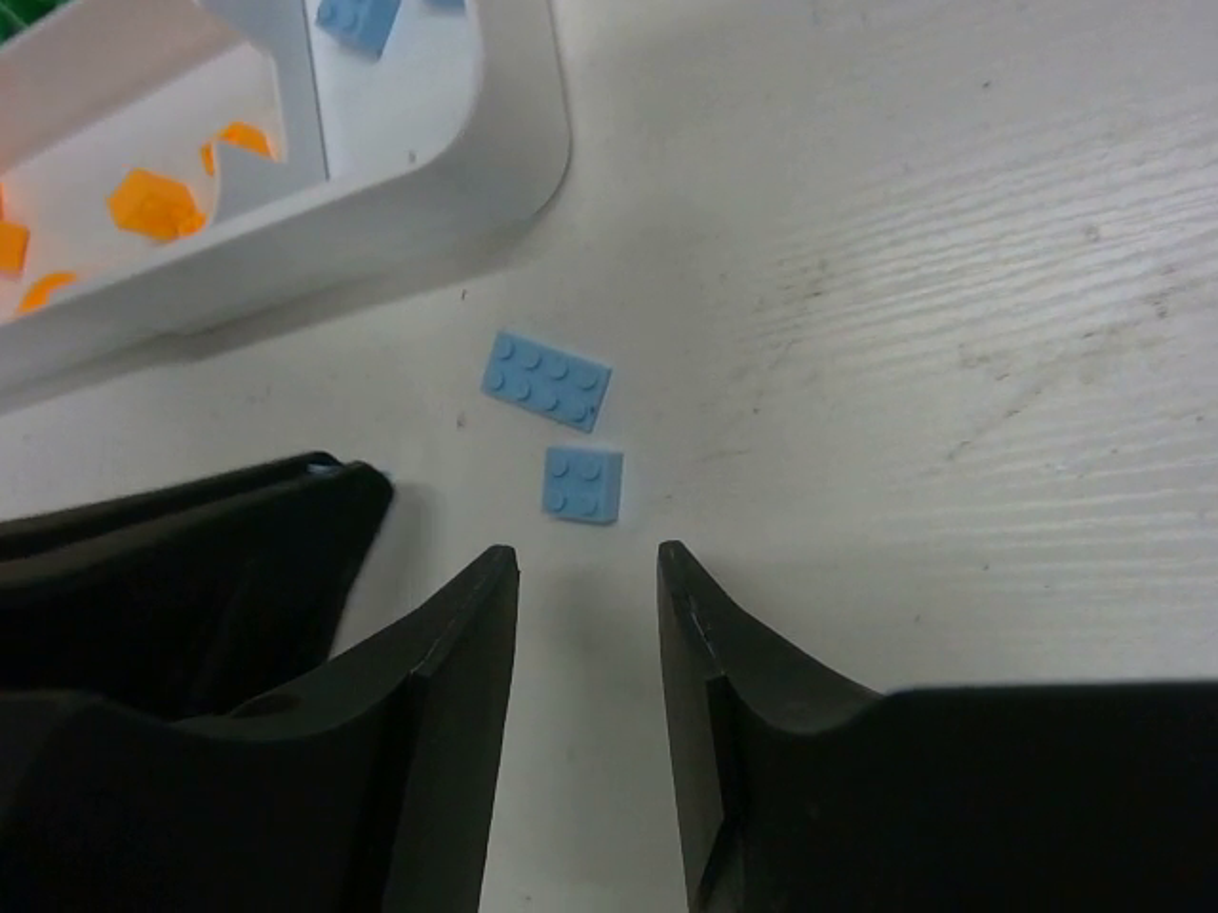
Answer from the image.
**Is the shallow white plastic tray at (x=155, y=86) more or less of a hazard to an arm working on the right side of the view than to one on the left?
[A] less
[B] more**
[A] less

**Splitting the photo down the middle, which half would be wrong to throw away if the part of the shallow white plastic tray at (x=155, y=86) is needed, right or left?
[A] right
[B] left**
[B] left

